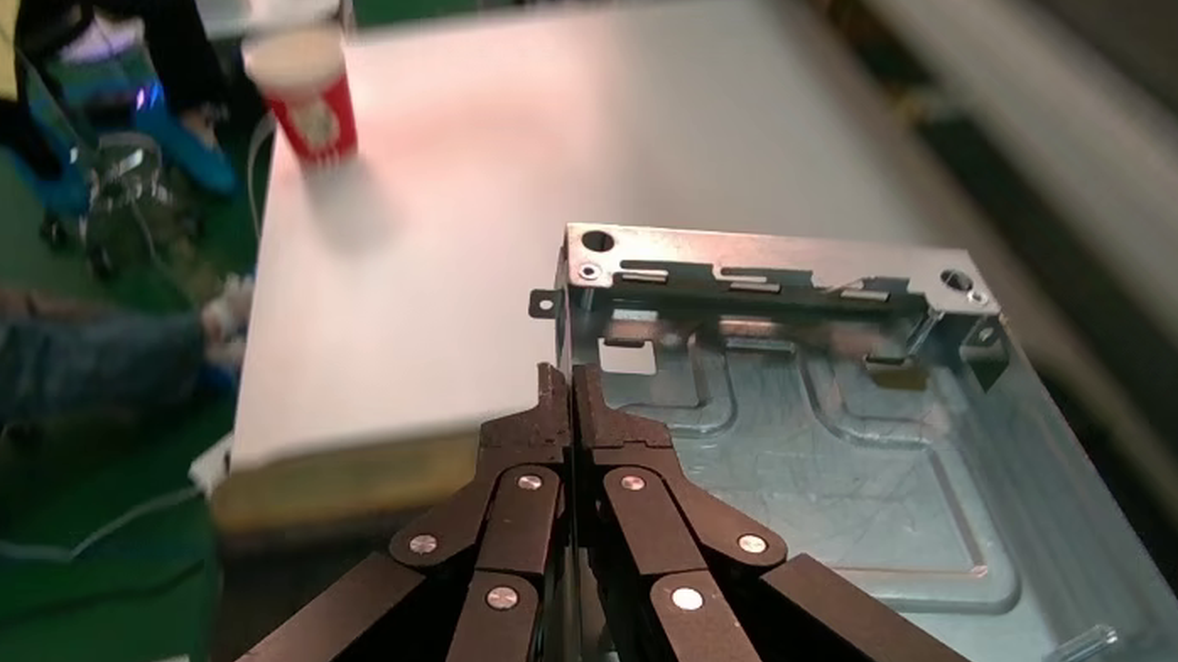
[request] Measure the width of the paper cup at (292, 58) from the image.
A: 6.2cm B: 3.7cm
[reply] A: 6.2cm
